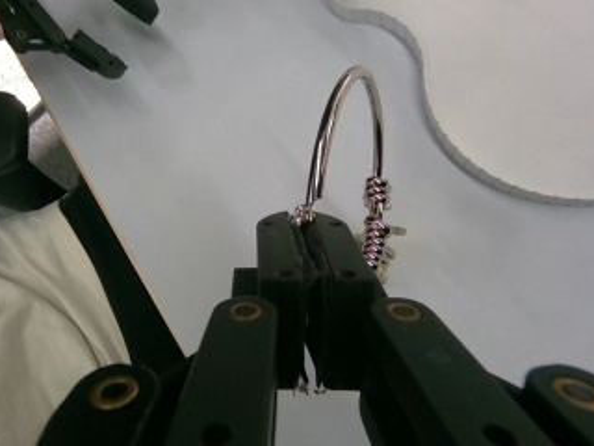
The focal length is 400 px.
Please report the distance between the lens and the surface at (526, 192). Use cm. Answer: Roughly 24.3 centimetres.
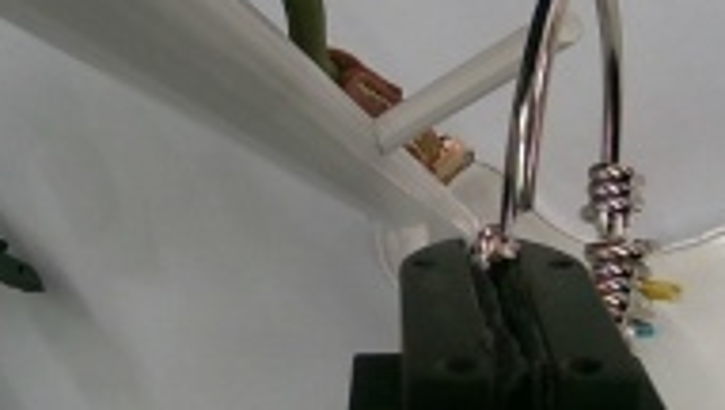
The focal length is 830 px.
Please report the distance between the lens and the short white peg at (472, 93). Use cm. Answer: Roughly 15.7 centimetres.
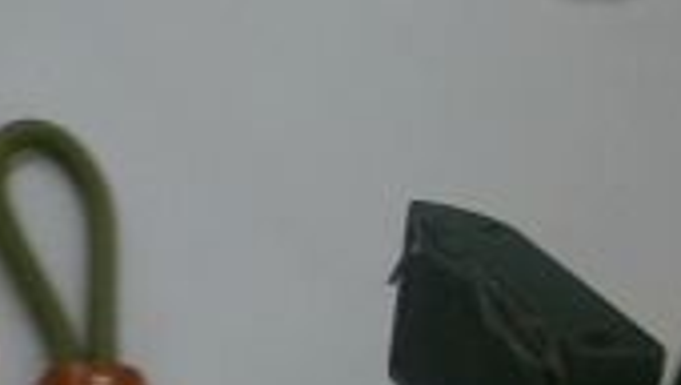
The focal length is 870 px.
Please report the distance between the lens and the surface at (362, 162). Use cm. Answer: Roughly 26.1 centimetres.
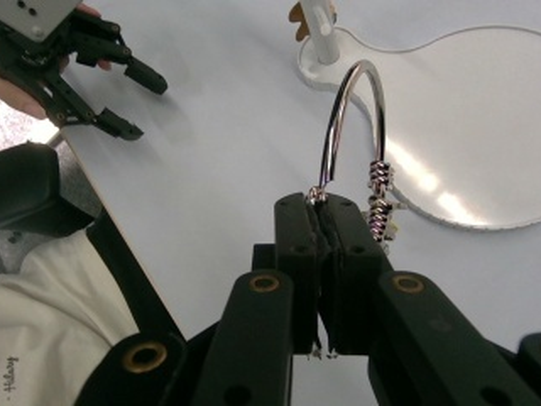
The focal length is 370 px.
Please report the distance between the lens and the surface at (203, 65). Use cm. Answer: Roughly 39.2 centimetres.
